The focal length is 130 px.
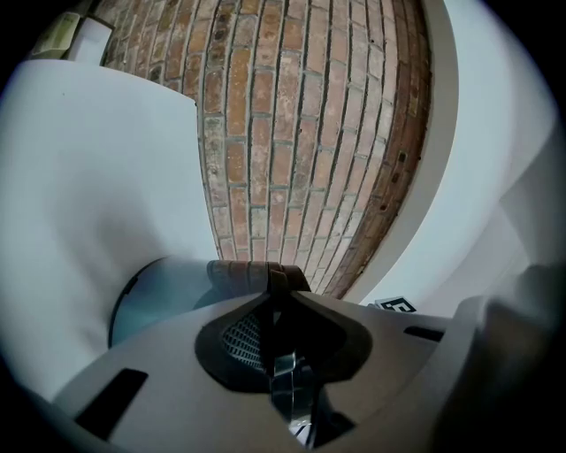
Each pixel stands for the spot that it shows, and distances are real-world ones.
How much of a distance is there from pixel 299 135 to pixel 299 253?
40.2 centimetres

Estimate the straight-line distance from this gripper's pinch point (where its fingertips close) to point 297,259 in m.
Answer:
0.44

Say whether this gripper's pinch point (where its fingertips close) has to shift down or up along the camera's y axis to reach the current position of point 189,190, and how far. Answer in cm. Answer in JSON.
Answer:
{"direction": "up", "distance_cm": 13.5}

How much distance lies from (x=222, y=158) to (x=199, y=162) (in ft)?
0.21

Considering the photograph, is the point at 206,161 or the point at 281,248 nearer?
the point at 206,161

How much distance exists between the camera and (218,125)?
0.26m

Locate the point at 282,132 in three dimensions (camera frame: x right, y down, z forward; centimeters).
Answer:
(0.8, -23.0, 29.1)

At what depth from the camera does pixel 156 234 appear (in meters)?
0.17

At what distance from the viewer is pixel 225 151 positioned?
301mm

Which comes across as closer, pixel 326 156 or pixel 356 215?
pixel 326 156

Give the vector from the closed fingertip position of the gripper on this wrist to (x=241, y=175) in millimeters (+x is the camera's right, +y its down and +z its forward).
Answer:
(-108, -187, 230)

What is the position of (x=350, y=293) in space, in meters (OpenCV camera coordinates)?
(0.406, 0.387, 0.666)

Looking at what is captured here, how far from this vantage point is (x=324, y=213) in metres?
0.43

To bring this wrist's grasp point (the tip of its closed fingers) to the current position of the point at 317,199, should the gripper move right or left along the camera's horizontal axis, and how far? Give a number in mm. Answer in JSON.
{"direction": "right", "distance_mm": 107}

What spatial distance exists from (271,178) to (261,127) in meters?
0.13

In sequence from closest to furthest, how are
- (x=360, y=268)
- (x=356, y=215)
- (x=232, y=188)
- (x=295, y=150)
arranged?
(x=295, y=150) → (x=232, y=188) → (x=356, y=215) → (x=360, y=268)

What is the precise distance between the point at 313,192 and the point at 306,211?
0.219 ft

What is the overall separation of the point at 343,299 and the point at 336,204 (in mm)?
643

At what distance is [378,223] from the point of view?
475 mm

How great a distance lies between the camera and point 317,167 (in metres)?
0.35

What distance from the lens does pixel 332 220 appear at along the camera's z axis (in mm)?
449

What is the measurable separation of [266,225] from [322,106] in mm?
372

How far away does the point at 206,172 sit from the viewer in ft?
1.05

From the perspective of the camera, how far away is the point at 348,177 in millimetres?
367

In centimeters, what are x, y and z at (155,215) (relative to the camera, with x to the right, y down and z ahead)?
(-19.8, -1.6, 16.9)

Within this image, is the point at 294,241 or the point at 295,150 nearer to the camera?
the point at 295,150

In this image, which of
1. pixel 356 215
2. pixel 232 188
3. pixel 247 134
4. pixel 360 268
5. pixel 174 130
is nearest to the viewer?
pixel 174 130
